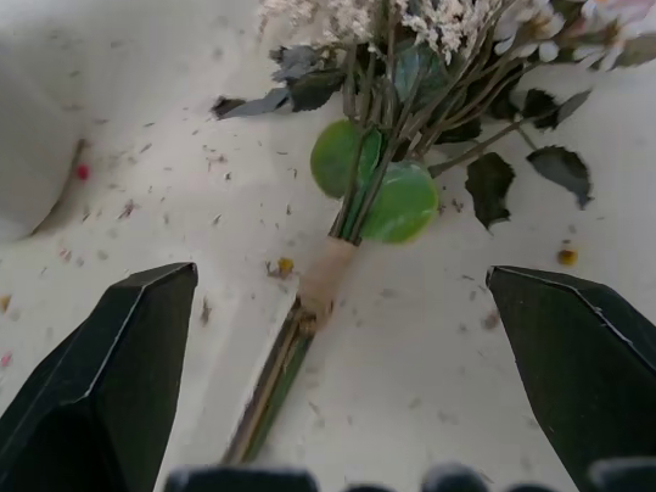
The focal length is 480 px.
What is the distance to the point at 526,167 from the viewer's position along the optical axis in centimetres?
20.7

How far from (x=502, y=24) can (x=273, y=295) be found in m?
0.130

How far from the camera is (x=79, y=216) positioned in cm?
19.5

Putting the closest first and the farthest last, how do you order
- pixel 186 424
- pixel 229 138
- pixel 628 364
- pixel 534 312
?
pixel 628 364
pixel 534 312
pixel 186 424
pixel 229 138

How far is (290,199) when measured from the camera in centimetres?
20.2

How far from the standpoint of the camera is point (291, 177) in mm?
205

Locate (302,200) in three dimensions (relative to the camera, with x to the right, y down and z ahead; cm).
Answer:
(-1.1, -1.9, 20.2)

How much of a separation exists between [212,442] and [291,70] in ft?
0.473

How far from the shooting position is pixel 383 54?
16.8 cm

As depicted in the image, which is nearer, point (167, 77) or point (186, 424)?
point (186, 424)

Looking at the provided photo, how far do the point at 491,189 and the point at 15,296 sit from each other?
19.8cm

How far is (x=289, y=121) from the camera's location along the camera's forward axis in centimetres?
21.3

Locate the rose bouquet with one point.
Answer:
(404,119)

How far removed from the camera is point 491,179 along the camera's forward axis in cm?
20.4

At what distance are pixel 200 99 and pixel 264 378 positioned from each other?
128 millimetres

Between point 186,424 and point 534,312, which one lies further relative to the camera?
point 186,424

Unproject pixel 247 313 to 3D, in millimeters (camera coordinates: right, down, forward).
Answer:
(-32, 26, 187)

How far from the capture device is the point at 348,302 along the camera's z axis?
0.190 metres
